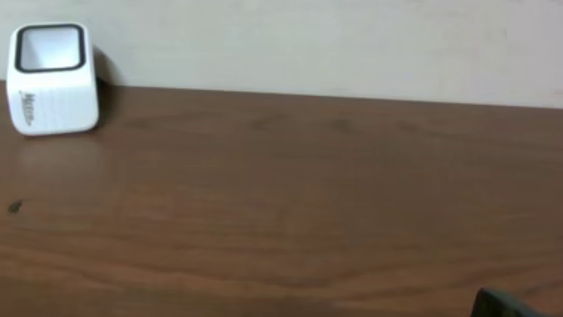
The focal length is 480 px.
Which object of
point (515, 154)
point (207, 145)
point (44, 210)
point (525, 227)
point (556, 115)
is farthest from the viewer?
point (556, 115)

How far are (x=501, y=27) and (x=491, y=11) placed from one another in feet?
0.08

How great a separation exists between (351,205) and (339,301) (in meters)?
0.11

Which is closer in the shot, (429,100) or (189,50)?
(189,50)

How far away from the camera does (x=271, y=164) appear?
0.46 m

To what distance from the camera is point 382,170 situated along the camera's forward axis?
1.533 feet

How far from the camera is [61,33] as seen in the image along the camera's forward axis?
1.609 ft

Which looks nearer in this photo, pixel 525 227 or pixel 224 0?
pixel 525 227

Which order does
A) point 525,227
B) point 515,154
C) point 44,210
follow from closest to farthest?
point 44,210
point 525,227
point 515,154

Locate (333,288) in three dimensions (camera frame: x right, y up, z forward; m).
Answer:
(0.034, -0.088, 0.331)

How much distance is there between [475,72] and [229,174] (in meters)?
0.33

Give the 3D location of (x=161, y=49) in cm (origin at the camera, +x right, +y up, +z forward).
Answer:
(-14.5, 13.2, 56.4)

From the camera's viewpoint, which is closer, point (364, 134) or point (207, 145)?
point (207, 145)

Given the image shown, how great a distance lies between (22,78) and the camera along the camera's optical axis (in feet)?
1.42

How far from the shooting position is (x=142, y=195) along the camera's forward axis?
1.307 feet

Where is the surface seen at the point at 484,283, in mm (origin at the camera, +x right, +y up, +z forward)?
(140, -88, 353)

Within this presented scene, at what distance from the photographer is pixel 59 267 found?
317 millimetres

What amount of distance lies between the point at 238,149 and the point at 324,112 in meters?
0.14

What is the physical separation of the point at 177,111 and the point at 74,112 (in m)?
0.12

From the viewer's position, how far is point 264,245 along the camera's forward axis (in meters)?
0.36

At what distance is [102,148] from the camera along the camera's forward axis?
1.495 feet

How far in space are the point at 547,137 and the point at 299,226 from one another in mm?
333

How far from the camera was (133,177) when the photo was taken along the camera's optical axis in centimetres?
41.9
